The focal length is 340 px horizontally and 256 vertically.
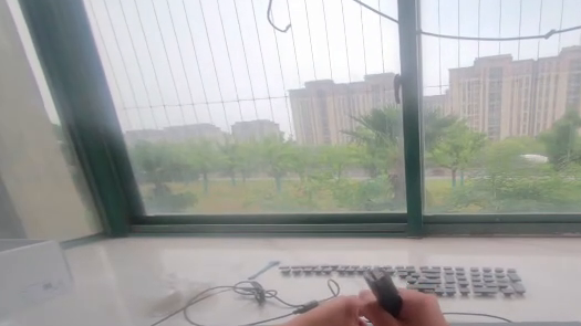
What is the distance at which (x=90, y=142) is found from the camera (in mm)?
1261

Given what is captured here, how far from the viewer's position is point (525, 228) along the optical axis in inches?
29.60

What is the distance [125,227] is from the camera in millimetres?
1314

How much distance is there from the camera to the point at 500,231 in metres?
0.772

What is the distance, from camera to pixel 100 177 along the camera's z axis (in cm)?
128.4

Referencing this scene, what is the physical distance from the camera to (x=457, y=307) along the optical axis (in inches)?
16.09

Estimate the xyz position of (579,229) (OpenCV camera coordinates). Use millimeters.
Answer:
(724, 200, 696)

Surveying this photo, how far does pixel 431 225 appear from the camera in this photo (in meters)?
0.830

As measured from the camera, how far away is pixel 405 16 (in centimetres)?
84.2

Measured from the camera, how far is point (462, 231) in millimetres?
807
